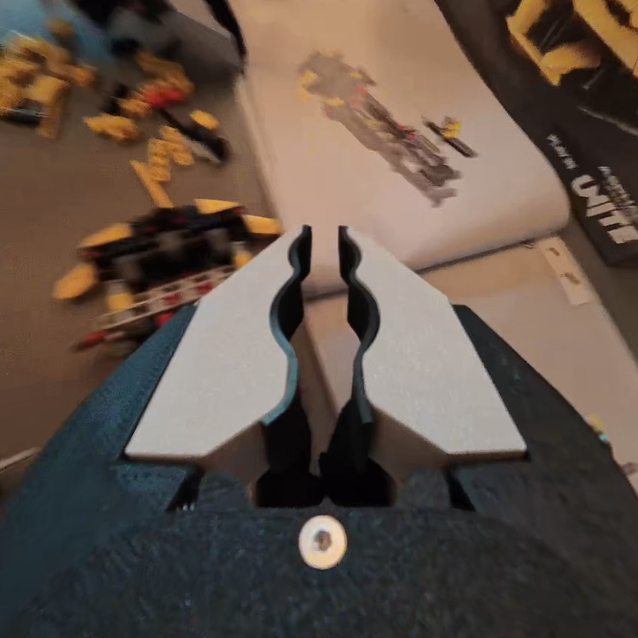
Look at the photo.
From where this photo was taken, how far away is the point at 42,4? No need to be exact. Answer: Roughly 27 centimeters from the viewpoint.
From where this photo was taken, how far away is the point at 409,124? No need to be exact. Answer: Roughly 28 centimeters from the viewpoint.
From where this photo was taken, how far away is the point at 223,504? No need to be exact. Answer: Roughly 6 centimeters from the viewpoint.
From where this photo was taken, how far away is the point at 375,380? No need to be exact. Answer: Roughly 8 centimeters from the viewpoint.
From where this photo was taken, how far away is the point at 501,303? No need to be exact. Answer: Roughly 25 centimeters from the viewpoint.
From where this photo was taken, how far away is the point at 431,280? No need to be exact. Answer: Roughly 25 centimeters from the viewpoint.
